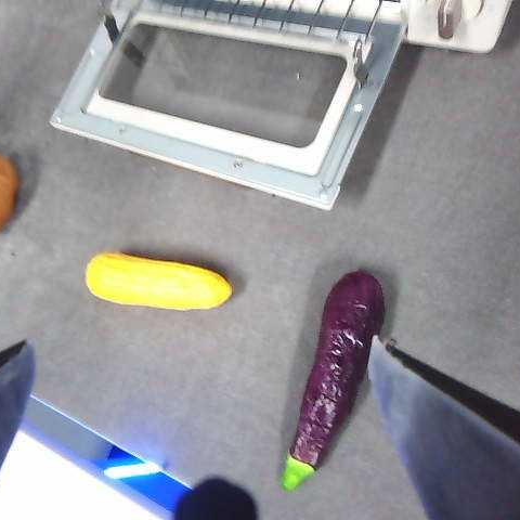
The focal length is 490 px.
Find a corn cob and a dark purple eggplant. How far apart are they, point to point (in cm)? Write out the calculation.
Corn cob: pixel (159, 283), depth ≈ 41.1 cm
Dark purple eggplant: pixel (341, 369), depth ≈ 35.4 cm
Difference in the image plane ≈ 15.0 cm
Depth difference = 41.1 - 35.4 = 5.7 cm
Total distance = √(difference in the image plane² + depth difference²) = √(15.0² + 5.7²) = 16.0 cm
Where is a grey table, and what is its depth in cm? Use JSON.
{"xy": [462, 216], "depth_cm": 38.2}
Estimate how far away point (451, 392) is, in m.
0.10
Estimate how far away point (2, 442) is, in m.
0.11
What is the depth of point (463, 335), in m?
0.36
